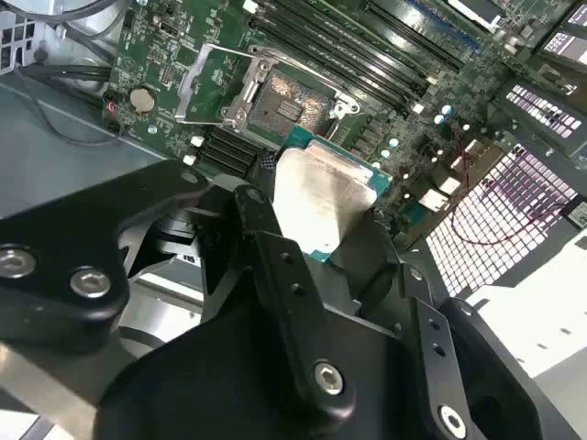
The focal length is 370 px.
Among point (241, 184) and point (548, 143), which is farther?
point (548, 143)

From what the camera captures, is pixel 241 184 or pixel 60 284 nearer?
pixel 60 284

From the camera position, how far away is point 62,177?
0.26 metres

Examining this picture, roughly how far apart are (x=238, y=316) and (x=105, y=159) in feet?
0.88

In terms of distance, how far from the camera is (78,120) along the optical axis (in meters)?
0.31

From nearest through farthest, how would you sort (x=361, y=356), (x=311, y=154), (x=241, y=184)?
(x=361, y=356)
(x=241, y=184)
(x=311, y=154)

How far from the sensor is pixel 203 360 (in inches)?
2.47

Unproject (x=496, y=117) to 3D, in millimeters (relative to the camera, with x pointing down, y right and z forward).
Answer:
(-84, 172, 302)

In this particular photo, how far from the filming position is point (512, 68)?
266 millimetres

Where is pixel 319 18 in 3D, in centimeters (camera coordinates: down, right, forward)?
(-14.8, 2.1, 26.7)

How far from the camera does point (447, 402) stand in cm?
6.9

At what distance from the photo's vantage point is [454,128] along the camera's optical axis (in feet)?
1.03

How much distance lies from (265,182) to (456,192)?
0.802 feet

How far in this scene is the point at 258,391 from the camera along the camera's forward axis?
0.06 m

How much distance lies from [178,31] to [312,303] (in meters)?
0.26

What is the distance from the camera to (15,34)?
264 millimetres

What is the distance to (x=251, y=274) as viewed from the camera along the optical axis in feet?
0.28

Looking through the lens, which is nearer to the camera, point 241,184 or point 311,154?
point 241,184

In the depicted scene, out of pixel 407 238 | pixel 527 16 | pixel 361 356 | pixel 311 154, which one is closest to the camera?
pixel 361 356

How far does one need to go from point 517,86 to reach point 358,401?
298 millimetres

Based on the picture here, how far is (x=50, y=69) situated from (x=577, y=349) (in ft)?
2.34

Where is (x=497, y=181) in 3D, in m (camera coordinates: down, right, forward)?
(-0.029, 0.163, 0.286)

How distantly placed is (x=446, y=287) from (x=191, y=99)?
26.2 cm
